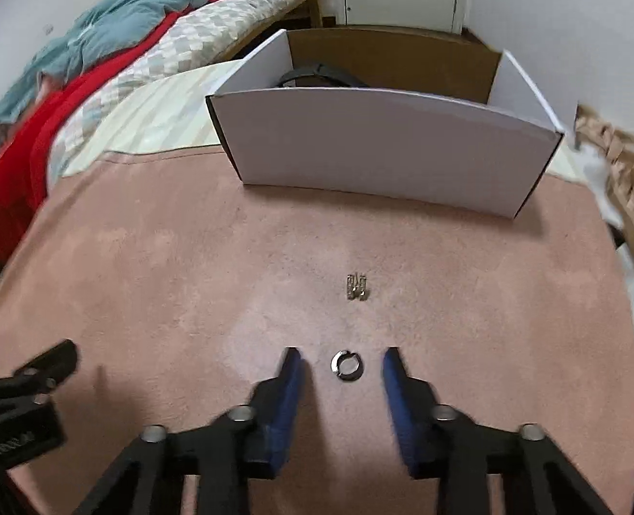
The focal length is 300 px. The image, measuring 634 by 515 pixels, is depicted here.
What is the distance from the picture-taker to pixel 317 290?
14.7 centimetres

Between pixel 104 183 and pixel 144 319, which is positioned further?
pixel 104 183

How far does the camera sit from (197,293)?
0.506 ft

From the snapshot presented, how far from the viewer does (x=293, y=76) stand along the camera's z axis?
179mm

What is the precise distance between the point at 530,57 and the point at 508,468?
1.569 m

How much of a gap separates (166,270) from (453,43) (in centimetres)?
25.7

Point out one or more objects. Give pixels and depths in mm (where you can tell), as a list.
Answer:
- fuzzy pink cloth (174, 290): 157 mm
- white cardboard box (392, 150): 145 mm
- small dark split metal ring (346, 366)

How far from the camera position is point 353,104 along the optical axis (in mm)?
126

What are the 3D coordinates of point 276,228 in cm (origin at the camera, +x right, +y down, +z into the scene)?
(-2.3, -1.7, 17.0)

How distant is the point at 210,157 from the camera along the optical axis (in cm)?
21.7

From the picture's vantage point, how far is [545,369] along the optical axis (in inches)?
4.27

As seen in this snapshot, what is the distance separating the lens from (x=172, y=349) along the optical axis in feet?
0.454

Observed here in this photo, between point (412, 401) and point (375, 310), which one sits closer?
point (412, 401)

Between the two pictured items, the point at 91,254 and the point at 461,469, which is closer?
the point at 461,469

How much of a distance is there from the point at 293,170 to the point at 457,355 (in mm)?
135

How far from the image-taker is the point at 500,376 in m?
0.112

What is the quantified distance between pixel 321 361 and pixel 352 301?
3.3 cm

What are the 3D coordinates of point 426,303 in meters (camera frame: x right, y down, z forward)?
(0.053, 0.022, 0.136)
